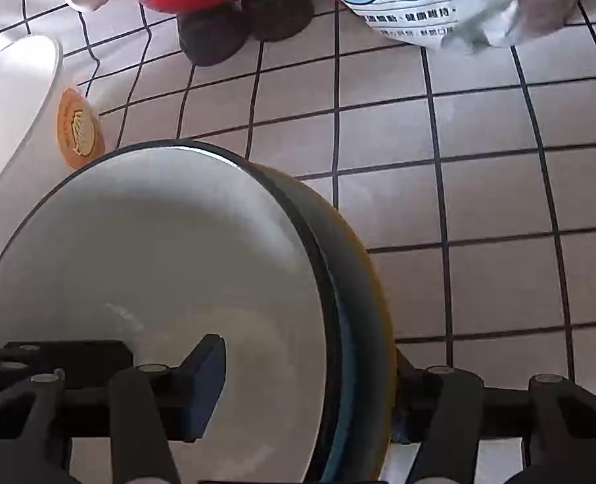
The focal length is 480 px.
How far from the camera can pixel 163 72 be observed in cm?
30.7

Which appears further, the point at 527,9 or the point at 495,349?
the point at 527,9

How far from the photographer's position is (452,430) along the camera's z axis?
0.233 ft

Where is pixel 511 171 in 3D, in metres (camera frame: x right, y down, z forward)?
(0.093, -0.030, 0.198)

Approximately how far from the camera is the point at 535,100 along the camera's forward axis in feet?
0.676

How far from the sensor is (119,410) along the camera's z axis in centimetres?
7.6

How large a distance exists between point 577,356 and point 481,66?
0.146m

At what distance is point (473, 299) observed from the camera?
7.28 inches

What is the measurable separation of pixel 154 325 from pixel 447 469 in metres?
0.119

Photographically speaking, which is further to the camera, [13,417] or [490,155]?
[490,155]

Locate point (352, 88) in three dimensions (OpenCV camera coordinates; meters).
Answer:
(0.028, -0.079, 0.245)

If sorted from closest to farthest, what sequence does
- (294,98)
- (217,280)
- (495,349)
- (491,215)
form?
(217,280) < (495,349) < (491,215) < (294,98)

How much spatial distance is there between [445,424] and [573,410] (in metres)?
0.026

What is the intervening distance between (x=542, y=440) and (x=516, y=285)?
12.6 centimetres

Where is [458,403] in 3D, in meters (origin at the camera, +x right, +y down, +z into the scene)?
(0.028, 0.028, 0.079)

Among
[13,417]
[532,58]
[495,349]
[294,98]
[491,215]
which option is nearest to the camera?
[13,417]

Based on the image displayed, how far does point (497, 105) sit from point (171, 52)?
0.219 metres

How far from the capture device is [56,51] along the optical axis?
0.733 feet

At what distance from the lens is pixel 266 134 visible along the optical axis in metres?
0.253

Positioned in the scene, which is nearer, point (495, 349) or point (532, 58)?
point (495, 349)

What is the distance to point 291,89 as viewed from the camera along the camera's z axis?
0.853 feet

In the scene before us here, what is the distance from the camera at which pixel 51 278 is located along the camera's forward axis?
0.151 meters
